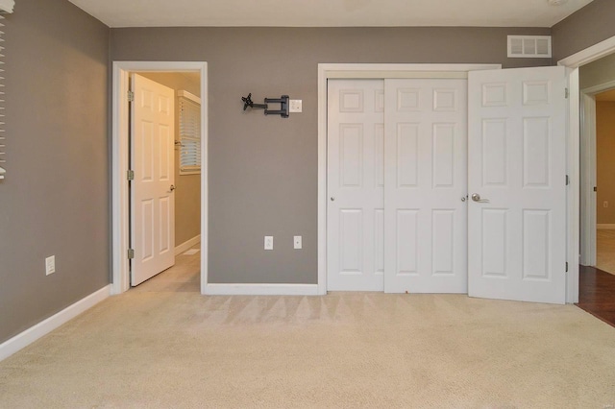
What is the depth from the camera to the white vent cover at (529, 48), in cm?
352.9
